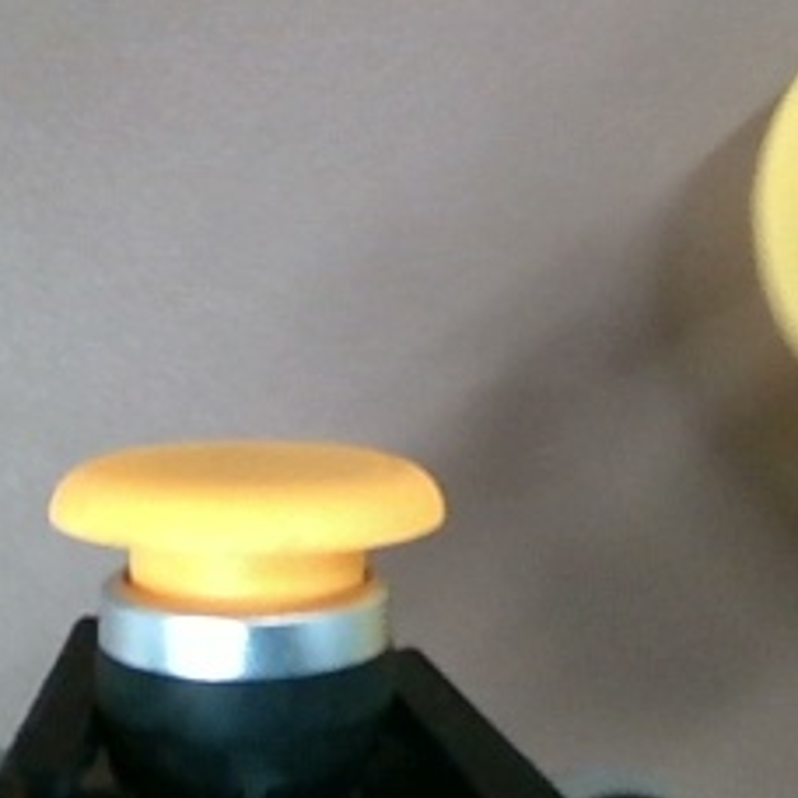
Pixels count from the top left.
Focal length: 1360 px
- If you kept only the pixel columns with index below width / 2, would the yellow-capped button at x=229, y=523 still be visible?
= yes
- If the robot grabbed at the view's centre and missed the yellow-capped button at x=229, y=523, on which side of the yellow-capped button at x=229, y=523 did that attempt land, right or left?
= right
